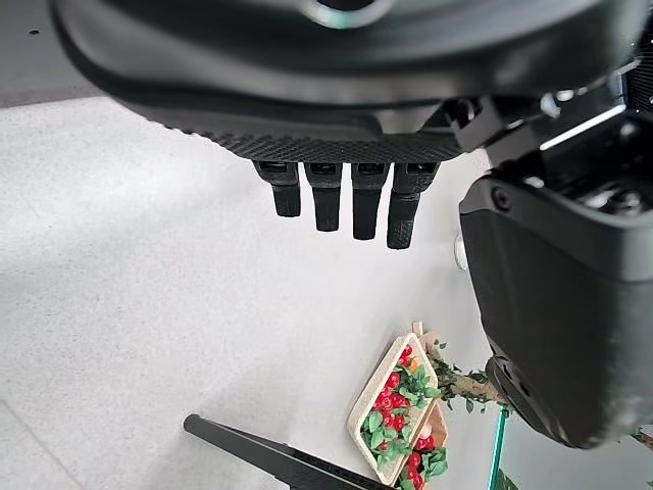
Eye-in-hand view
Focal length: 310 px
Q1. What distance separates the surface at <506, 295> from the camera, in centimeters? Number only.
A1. 8.0

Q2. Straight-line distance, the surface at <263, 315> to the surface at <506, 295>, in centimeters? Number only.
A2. 76.8

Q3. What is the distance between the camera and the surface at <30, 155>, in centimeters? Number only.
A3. 47.7

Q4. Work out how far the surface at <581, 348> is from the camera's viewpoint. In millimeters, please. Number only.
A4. 66

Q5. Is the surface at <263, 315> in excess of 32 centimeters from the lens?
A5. Yes.

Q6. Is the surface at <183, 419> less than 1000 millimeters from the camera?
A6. Yes.

